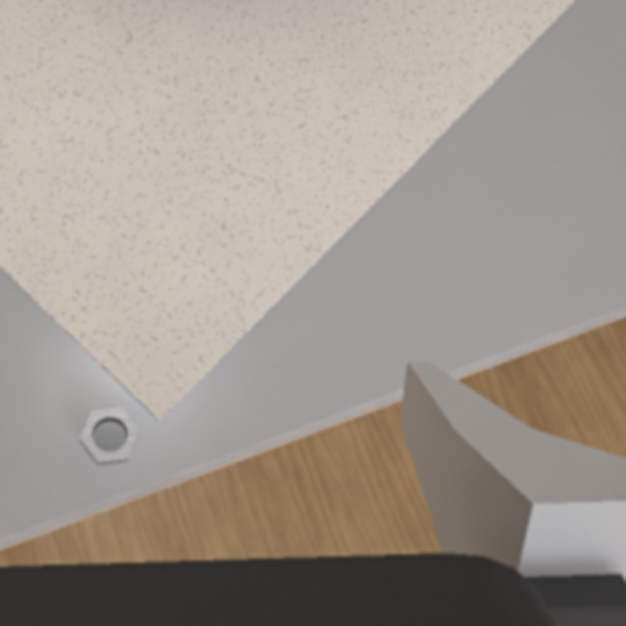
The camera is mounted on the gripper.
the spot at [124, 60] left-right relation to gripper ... Left.
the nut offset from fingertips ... Left by 11 mm / down by 61 mm / forward by 83 mm.
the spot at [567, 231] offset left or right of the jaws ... Right by 149 mm.
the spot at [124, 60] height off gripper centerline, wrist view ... Up by 29 mm.
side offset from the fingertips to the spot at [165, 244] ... Right by 3 mm.
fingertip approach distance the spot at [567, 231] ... 150 mm.
